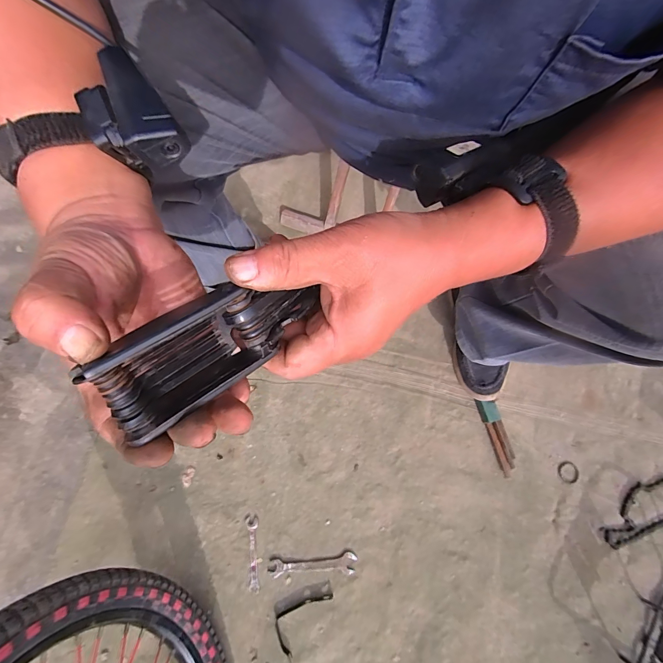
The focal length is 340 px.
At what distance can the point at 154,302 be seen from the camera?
0.21 metres

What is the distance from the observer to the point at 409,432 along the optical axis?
0.64 meters

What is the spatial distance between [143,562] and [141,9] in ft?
2.48

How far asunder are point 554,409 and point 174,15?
30.60 inches

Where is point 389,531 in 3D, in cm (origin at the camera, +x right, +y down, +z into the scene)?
(10.4, 35.7, 60.5)

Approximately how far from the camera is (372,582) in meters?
0.58

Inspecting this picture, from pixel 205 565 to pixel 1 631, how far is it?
0.994ft

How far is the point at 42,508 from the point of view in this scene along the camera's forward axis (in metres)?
0.62

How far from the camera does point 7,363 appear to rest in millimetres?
676

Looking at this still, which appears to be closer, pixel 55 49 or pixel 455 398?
pixel 55 49

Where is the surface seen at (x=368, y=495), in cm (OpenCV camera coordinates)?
(6.8, 29.9, 61.6)

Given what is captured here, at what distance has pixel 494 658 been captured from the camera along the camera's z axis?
1.721 ft

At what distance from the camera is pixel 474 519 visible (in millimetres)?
592

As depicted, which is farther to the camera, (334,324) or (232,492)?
(232,492)

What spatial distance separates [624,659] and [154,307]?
807mm

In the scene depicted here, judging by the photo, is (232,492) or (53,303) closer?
(53,303)

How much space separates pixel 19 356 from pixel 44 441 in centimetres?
18.2

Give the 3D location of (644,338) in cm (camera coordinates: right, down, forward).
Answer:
(25.5, 0.6, 27.6)

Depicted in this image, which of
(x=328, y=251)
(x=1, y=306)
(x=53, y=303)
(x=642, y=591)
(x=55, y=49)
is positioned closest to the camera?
(x=53, y=303)

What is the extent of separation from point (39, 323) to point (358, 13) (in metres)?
0.21

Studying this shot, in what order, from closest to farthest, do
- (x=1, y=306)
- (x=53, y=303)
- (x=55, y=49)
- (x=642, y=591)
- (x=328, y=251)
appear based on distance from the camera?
1. (x=53, y=303)
2. (x=328, y=251)
3. (x=55, y=49)
4. (x=642, y=591)
5. (x=1, y=306)

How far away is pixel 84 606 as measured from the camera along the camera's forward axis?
15.65 inches

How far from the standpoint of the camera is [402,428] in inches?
25.16
